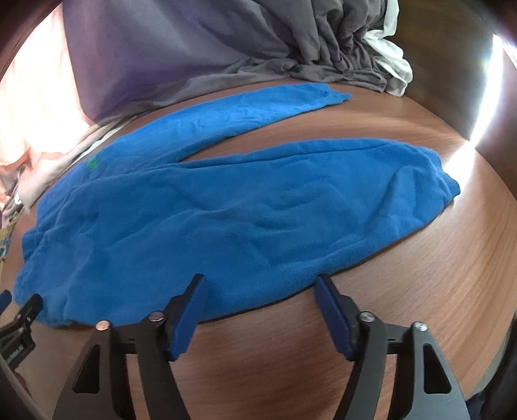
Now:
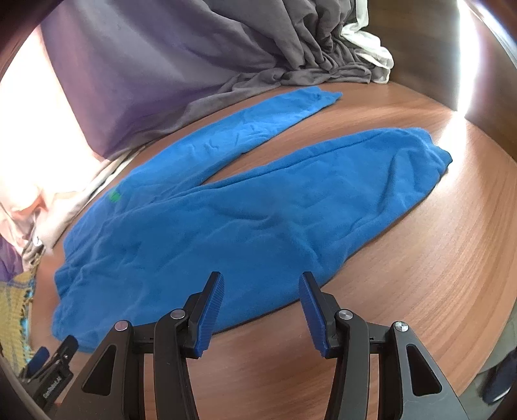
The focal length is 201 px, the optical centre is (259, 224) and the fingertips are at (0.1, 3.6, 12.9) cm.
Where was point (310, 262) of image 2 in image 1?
[260, 275]
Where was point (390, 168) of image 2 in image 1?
[390, 184]
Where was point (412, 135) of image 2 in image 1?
[421, 154]
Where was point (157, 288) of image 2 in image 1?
[103, 263]
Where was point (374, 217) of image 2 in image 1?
[358, 239]
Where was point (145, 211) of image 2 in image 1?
[109, 181]
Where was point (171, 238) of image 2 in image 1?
[128, 215]
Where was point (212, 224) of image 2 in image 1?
[170, 207]
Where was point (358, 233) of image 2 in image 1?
[331, 258]
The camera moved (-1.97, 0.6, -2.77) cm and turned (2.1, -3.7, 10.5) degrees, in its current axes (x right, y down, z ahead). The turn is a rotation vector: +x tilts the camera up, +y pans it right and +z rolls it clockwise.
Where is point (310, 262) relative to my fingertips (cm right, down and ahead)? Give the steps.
Match in image 1: (260, 275)
Lens distortion: too large to triangulate
Estimated depth ≈ 14.3 cm
Right of the camera = (x − centre x) × depth / focal length = (310 − 259) × 14.3 / 201 = 3.6 cm
Down from the camera = (y − centre y) × depth / focal length = (262 − 224) × 14.3 / 201 = 2.7 cm
From the fingertips = (right, down, depth) − fingertips = (3.6, 2.7, 14.3) − (0.1, 3.6, 12.9) = (3.5, -0.9, 1.4) cm
Between the fingers? no
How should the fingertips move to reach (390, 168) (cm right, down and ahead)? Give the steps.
Match in image 1: (390, 184)
Lens distortion: too large to triangulate
Estimated depth ≈ 17.2 cm
Right of the camera ≈ 13.8 cm
Down from the camera ≈ -5.8 cm
From the fingertips = (right, down, depth) − fingertips = (13.8, -5.8, 17.2) − (0.1, 3.6, 12.9) = (13.7, -9.4, 4.3) cm
Between the fingers? no
